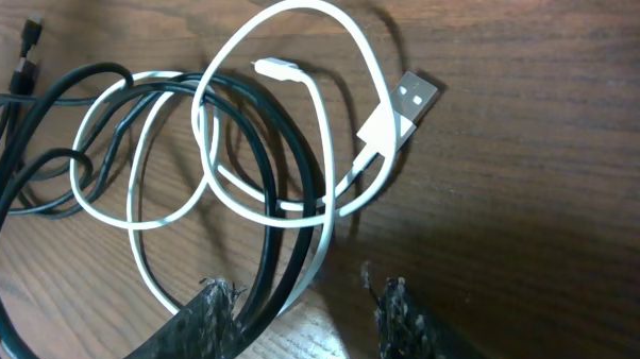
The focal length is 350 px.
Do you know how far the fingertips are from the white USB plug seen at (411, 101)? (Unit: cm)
The fingertips are 7.4 centimetres from the white USB plug seen at (411, 101).
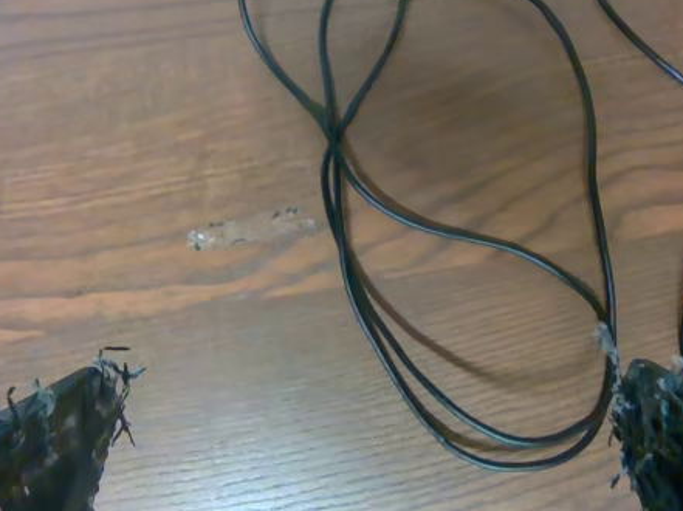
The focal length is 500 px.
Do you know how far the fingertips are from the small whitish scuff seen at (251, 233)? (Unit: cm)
The fingertips are 23.9 centimetres from the small whitish scuff seen at (251, 233).
